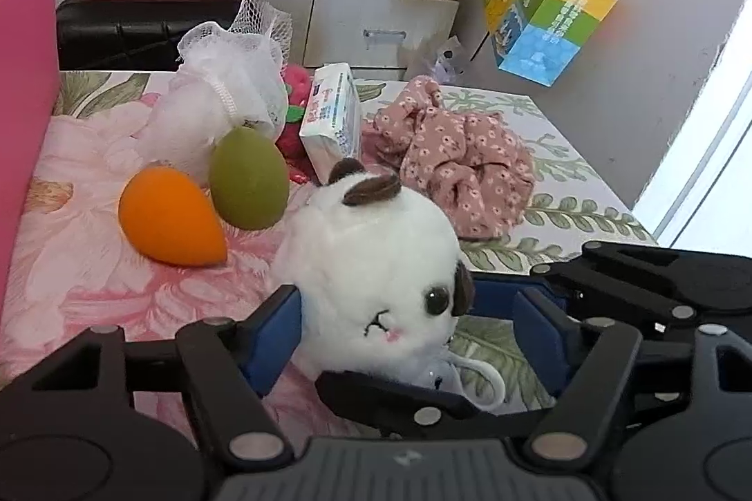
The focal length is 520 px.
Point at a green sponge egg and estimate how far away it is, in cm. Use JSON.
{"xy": [247, 182], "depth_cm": 23.4}
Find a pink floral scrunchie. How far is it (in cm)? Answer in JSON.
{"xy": [455, 164], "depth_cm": 27.6}
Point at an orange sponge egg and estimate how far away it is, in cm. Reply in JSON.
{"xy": [166, 223], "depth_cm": 20.2}
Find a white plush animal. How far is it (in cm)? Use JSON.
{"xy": [381, 279], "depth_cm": 15.4}
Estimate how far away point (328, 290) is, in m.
0.154
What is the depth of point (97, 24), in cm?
65.6
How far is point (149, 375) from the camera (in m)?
0.085
